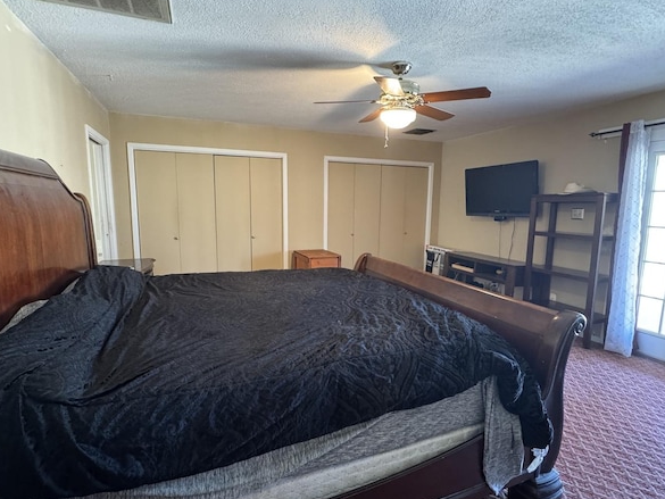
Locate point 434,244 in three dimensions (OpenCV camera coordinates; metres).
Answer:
(1.65, -0.07, 5.50)

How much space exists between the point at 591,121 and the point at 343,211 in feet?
9.80

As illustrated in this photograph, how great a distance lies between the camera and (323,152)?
4.73 meters

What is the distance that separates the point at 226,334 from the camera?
4.82 feet

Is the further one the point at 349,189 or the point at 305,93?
the point at 349,189

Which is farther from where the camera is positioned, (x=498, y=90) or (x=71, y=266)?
(x=498, y=90)

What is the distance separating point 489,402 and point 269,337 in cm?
91

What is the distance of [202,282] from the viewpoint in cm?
241

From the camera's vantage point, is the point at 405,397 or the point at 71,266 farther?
the point at 71,266

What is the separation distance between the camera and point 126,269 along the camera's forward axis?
204cm

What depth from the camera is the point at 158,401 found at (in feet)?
3.13

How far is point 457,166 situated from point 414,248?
1393mm

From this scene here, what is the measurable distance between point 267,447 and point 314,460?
0.19 meters

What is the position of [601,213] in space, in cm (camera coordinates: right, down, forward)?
(244, -33, 310)

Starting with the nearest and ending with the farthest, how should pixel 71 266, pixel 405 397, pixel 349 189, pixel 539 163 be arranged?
pixel 405 397 < pixel 71 266 < pixel 539 163 < pixel 349 189

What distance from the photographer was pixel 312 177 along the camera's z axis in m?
4.72

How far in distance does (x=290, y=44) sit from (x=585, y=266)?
11.6 feet

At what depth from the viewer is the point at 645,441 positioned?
6.53ft

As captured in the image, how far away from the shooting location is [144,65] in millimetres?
2478

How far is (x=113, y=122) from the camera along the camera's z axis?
378 cm

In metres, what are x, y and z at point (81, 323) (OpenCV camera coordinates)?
(-0.97, 0.29, 1.31)

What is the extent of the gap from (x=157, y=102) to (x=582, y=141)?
173 inches

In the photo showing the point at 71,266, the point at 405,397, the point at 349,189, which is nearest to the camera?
the point at 405,397
